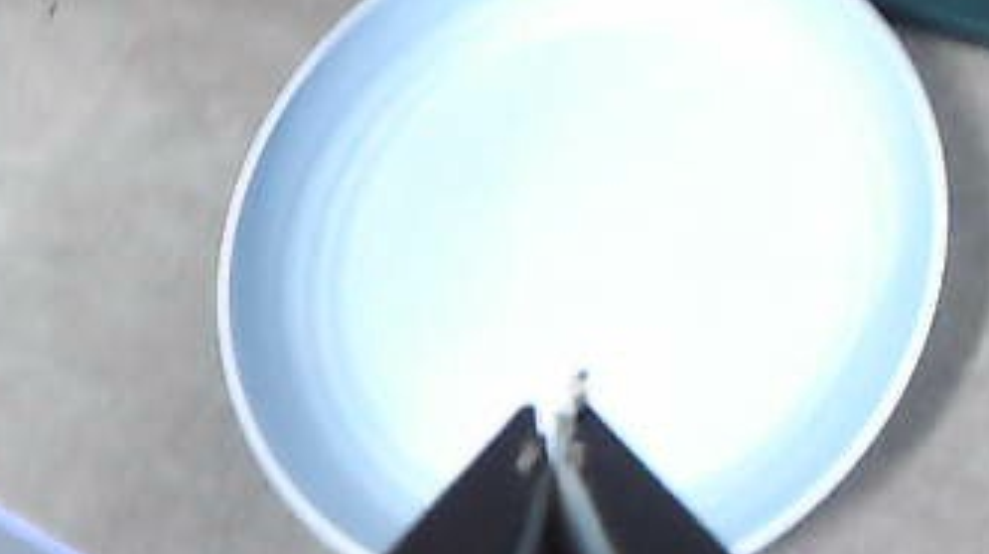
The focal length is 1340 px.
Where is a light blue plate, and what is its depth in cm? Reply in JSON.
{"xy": [621, 141], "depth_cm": 38.7}
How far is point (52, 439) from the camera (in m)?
0.409
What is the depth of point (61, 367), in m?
0.418
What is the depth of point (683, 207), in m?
0.373
